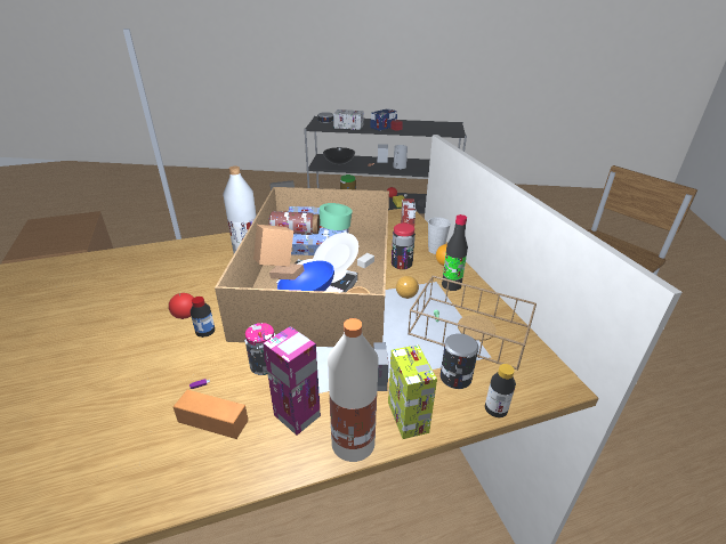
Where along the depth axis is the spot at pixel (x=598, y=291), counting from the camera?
That's 1.04 m.
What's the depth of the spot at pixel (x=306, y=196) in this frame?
Looks like 1.55 m.
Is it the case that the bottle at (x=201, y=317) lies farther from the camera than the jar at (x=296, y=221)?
No
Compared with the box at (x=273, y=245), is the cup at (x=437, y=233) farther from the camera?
Yes
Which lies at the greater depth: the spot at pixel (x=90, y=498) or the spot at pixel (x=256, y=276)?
The spot at pixel (x=256, y=276) sits farther back.
